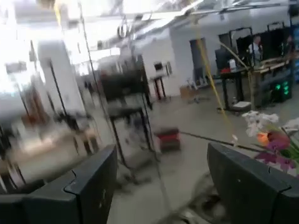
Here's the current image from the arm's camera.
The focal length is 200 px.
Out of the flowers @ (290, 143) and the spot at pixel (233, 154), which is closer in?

The spot at pixel (233, 154)

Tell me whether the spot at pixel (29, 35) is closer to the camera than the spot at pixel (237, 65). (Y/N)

Y

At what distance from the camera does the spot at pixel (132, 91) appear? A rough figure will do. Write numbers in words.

Two hundred eighty-seven centimetres

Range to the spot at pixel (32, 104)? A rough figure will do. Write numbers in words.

Two hundred ninety-seven centimetres

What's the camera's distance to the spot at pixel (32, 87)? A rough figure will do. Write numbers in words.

Two hundred ninety-eight centimetres

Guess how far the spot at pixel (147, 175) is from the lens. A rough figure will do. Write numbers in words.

Two hundred seventy-seven centimetres

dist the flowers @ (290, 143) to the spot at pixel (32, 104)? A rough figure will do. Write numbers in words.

Three hundred twenty-eight centimetres

